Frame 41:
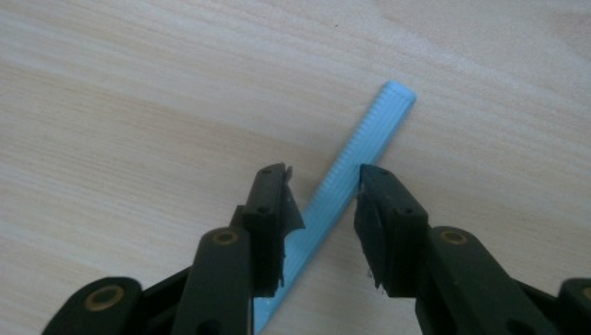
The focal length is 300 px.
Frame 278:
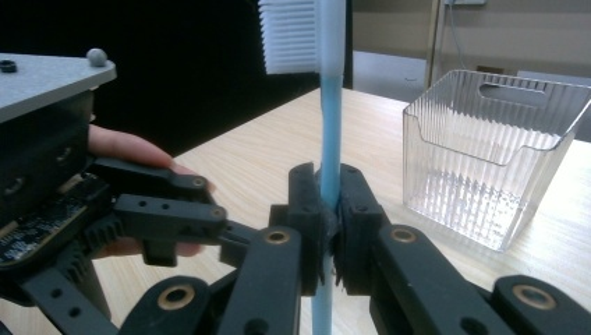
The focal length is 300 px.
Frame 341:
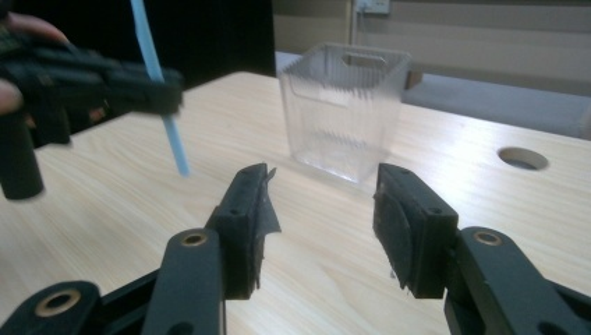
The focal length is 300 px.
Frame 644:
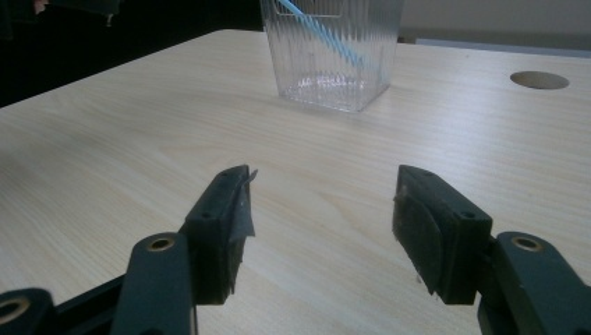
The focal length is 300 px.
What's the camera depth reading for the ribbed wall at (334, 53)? 0.262m
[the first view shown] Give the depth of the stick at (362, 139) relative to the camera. 0.115m
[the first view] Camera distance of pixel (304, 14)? 0.115m
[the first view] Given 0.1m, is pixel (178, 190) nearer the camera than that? no
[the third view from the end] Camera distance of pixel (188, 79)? 0.693m
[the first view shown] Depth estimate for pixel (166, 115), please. 0.131m
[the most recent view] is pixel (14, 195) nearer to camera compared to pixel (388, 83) yes
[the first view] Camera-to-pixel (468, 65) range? 0.109m
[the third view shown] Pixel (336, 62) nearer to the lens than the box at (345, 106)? no
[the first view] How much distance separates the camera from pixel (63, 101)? 0.138m
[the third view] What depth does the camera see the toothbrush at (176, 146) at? 0.210m
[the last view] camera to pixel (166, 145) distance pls 0.274m
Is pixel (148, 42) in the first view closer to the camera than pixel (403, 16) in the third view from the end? yes
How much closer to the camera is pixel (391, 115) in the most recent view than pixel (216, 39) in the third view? 0.745m
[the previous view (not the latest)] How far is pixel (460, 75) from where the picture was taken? 1.462m
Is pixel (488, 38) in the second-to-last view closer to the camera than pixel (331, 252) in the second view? no
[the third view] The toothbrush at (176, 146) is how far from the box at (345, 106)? 0.155m
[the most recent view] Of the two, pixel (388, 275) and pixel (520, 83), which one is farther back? pixel (520, 83)
